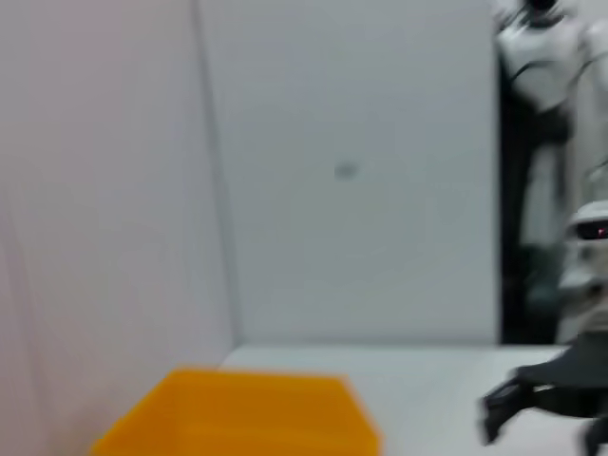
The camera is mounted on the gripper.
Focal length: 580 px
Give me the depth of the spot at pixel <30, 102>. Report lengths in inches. The spot at pixel <30, 102> sits about 20.7 inches away.
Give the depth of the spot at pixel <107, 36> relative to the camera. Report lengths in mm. About 632 millimeters from the camera.
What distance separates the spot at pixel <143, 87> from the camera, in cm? The camera is 69.5 centimeters from the spot at pixel <143, 87>.
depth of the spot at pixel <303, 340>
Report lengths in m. 0.914 meters.
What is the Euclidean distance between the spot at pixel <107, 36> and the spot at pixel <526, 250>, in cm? Somewhere around 117.8 centimeters.
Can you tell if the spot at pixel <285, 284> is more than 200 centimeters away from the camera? No.
